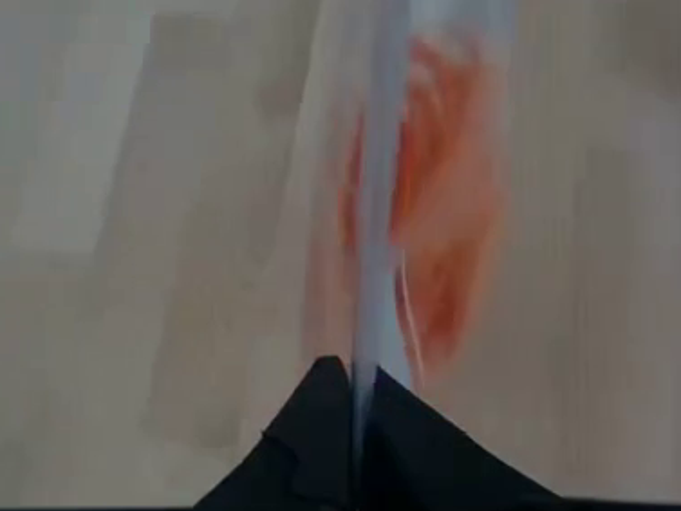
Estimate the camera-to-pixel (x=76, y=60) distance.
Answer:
298 millimetres
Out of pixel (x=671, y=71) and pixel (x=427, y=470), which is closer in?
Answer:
pixel (x=427, y=470)
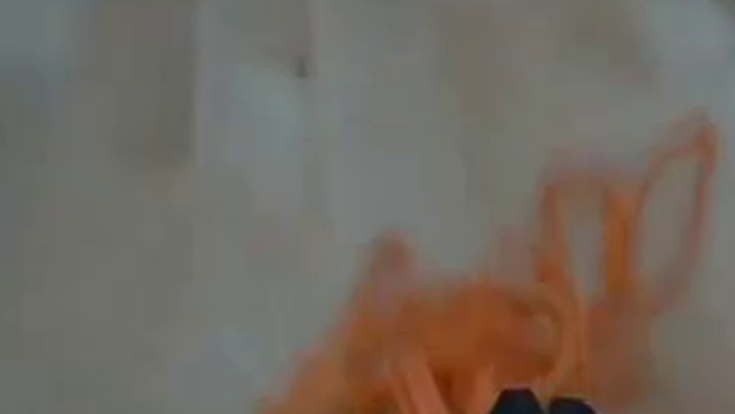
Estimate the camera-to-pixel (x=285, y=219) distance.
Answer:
247 millimetres
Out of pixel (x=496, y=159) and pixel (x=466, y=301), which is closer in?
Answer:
pixel (x=466, y=301)
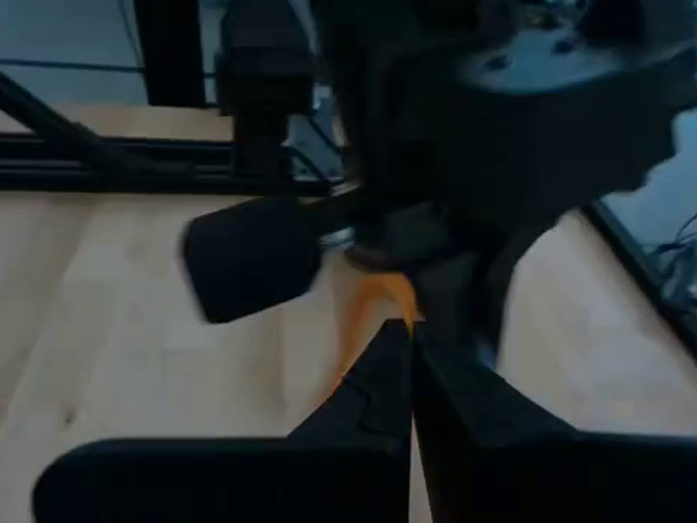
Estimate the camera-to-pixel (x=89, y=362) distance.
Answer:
328 millimetres
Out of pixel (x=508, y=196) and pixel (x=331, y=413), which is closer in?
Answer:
pixel (x=331, y=413)
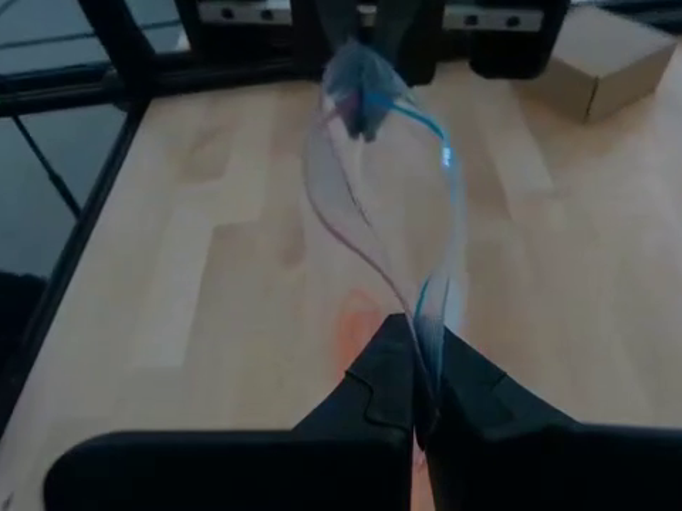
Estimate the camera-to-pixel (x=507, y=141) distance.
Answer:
435 millimetres
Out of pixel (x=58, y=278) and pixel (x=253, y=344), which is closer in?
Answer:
pixel (x=253, y=344)
